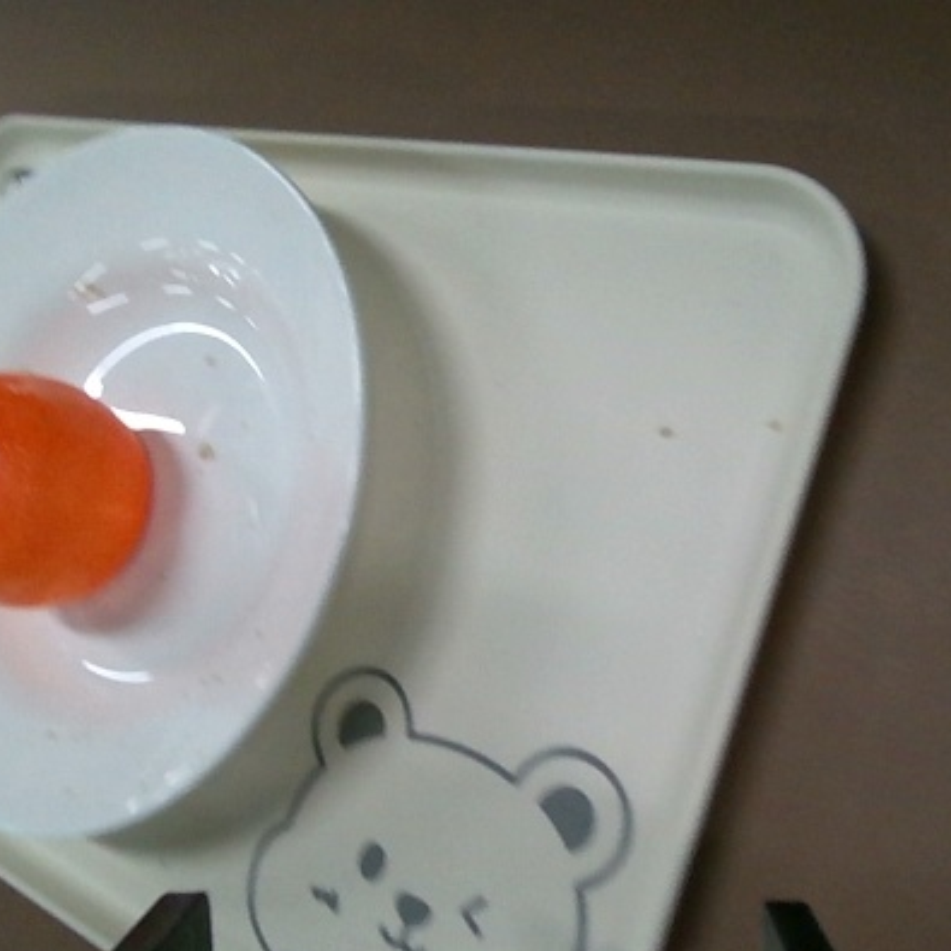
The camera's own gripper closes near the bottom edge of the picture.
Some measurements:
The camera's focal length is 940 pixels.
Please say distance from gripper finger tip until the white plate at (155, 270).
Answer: 26 centimeters
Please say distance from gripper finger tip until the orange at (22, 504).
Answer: 20 centimeters
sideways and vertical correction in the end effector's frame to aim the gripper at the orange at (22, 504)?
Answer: left by 15 centimeters; up by 7 centimeters
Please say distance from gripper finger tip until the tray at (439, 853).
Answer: 9 centimeters
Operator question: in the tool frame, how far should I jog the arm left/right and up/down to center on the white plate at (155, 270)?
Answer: left by 12 centimeters; up by 15 centimeters
